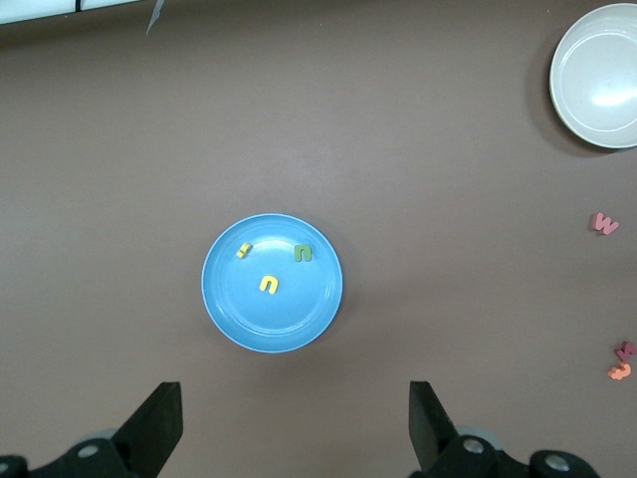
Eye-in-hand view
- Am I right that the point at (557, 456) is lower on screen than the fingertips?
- Yes.
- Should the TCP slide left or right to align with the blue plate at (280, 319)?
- Left.
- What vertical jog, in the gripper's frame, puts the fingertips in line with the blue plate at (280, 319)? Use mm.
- Down 82mm.
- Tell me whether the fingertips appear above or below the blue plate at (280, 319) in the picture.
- Below.
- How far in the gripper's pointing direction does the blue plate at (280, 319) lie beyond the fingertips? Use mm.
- 390mm.
